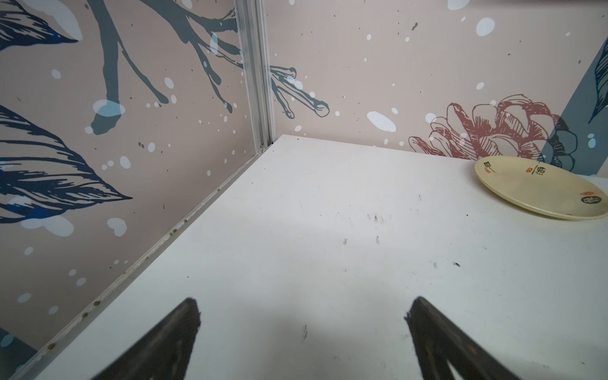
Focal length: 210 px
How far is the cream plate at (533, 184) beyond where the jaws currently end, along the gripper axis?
It's 9.5 inches.

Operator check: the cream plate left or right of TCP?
I'm going with right.

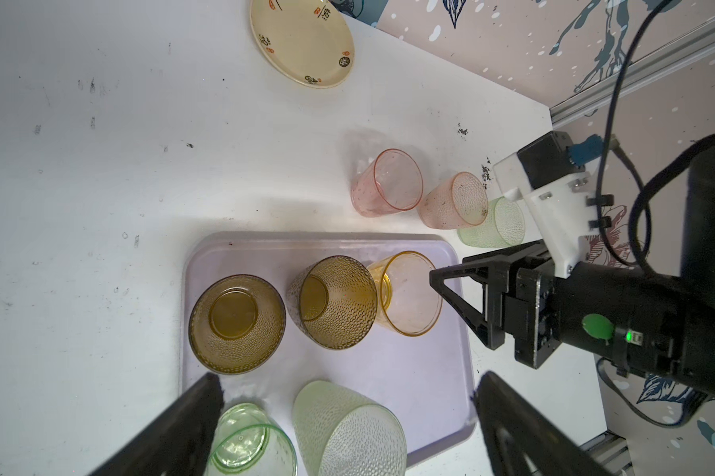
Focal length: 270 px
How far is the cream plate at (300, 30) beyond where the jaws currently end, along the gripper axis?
It's 16.0 inches.

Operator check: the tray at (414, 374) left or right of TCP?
I'm going with right.

